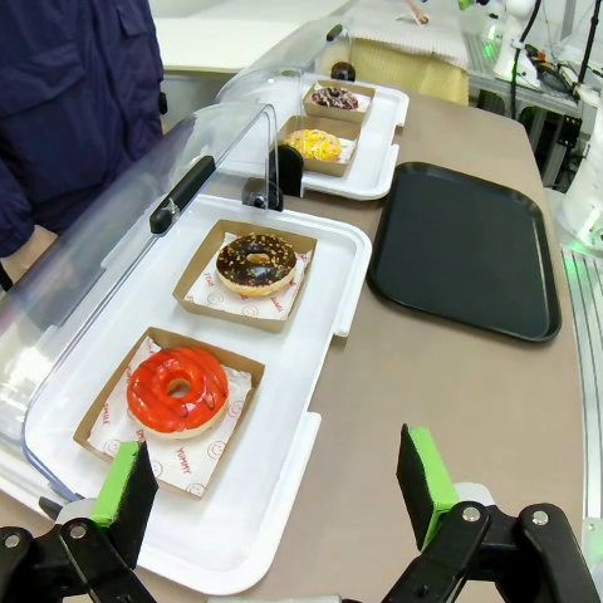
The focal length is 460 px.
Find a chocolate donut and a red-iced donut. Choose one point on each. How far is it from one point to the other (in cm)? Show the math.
Chocolate donut: at (258, 263), depth ≈ 53.7 cm
Red-iced donut: at (168, 415), depth ≈ 39.7 cm
Difference across the image ≈ 17.1 cm
Depth difference = 53.7 - 39.7 = 14.0 cm
Straight-line distance = √(difference across the image² + depth difference²) = √(17.1² + 14.0²) = 22.1 cm
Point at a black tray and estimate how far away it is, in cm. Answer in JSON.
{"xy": [461, 250], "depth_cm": 58.4}
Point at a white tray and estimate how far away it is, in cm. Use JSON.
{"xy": [212, 543], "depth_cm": 34.9}
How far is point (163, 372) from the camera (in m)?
0.421
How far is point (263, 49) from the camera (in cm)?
113.0
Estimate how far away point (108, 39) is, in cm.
56.6
